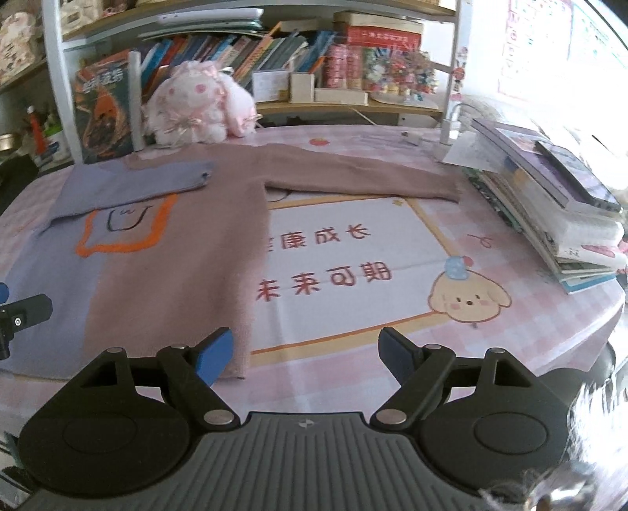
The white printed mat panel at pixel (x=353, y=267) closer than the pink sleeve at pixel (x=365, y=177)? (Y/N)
Y

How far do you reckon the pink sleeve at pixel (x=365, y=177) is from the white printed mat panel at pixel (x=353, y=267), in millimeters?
182 millimeters

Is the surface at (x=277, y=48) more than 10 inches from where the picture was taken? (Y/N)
Y

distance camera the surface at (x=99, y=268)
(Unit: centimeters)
27.1 centimeters

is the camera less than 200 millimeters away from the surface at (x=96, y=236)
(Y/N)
N

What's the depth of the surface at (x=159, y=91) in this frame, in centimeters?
46.5 centimeters

